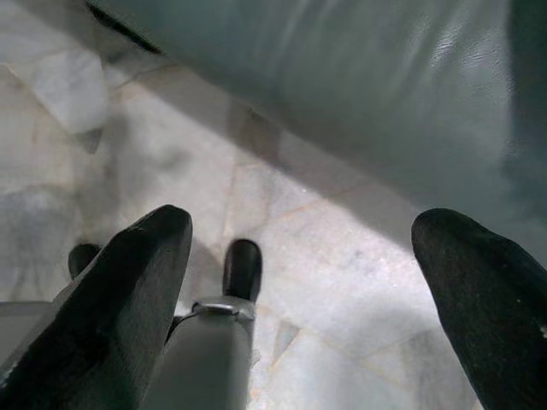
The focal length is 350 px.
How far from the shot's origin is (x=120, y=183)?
66.7 centimetres

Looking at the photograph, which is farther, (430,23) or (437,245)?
(430,23)

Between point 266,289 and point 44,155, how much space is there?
0.504 meters

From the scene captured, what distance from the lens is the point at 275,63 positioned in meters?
0.214

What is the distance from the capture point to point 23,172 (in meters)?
0.675

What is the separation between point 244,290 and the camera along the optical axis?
60.5cm

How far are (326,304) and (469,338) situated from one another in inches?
23.62

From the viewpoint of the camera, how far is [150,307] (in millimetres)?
72

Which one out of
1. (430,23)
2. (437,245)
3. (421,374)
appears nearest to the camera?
(437,245)

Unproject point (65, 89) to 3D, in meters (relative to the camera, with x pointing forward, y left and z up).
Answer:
(0.673, 0.408, 0.211)

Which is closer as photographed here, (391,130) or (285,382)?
(391,130)

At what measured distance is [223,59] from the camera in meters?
0.231

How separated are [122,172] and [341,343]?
0.530 metres

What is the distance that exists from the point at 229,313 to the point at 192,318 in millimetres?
38

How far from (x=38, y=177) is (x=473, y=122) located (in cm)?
74.8

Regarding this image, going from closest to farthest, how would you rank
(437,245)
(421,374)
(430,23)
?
1. (437,245)
2. (430,23)
3. (421,374)

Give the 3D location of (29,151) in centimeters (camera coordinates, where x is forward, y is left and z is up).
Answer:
(67.5, 47.9, 9.0)

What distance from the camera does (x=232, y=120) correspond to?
0.656 m

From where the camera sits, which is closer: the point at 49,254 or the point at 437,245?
the point at 437,245

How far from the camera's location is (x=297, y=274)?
0.652 meters

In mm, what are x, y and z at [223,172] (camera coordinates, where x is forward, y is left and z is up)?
(658, 97, 49)

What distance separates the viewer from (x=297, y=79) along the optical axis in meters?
0.215

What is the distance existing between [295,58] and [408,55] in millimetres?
63
